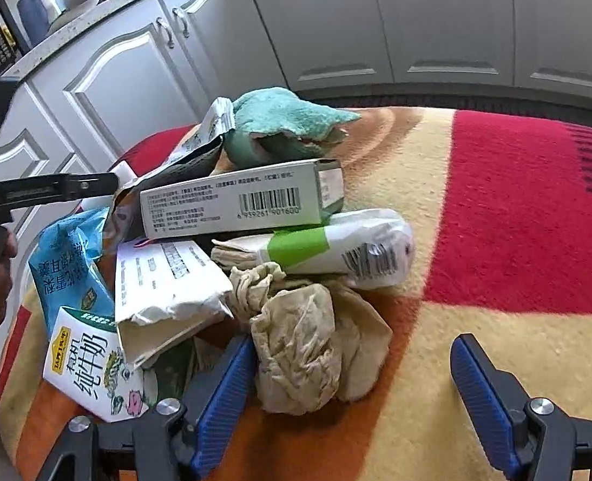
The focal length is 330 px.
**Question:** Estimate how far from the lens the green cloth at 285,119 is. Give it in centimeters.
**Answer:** 15.6 centimeters

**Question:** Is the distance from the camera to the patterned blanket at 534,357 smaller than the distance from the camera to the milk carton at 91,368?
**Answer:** yes

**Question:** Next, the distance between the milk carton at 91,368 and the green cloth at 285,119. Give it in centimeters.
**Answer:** 15.2 centimeters

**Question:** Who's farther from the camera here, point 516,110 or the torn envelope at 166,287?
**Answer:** point 516,110

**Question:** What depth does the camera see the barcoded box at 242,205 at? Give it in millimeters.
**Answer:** 151 millimeters

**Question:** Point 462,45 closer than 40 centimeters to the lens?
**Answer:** no

